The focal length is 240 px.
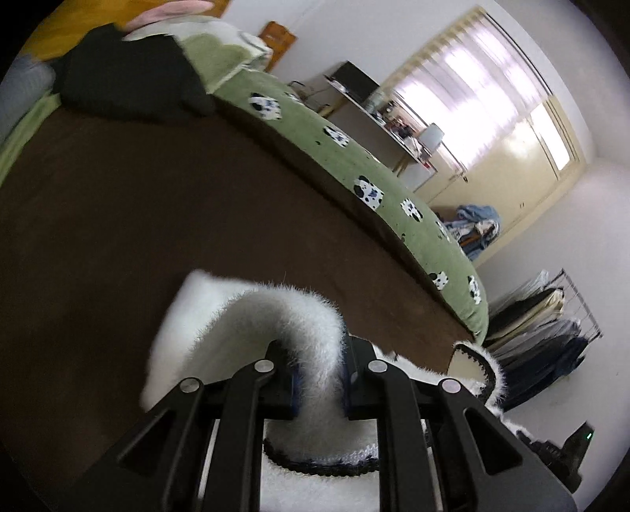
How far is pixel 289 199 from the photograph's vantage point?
21.53 inches

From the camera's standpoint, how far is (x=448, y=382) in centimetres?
6.8

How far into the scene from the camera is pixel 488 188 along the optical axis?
5.771 ft

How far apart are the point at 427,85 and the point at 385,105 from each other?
0.429m

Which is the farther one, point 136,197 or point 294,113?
point 294,113

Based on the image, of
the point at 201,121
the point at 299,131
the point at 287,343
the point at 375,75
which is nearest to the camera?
the point at 287,343

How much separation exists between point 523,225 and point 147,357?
2847 millimetres

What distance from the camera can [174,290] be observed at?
25.3 cm

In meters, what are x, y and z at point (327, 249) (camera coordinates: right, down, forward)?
(0.024, -0.022, 0.526)

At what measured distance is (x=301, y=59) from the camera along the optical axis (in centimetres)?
159.8

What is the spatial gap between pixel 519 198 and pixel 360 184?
2170 mm

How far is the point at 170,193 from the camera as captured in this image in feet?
1.073

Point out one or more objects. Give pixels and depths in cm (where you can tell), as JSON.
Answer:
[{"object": "black garment", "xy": [130, 74]}, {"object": "brown bed sheet", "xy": [118, 204], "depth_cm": 24.9}, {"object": "clothes rack", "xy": [551, 315]}, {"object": "desk", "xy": [367, 127], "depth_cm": 170.5}, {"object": "white fuzzy garment", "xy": [236, 327]}]

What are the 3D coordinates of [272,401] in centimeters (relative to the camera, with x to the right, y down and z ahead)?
(-1.4, 4.5, 6.7)

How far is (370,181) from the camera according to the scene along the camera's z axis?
26.35 inches

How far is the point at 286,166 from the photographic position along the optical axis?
0.634m

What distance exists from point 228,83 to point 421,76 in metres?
1.717

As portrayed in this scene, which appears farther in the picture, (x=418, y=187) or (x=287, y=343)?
(x=418, y=187)
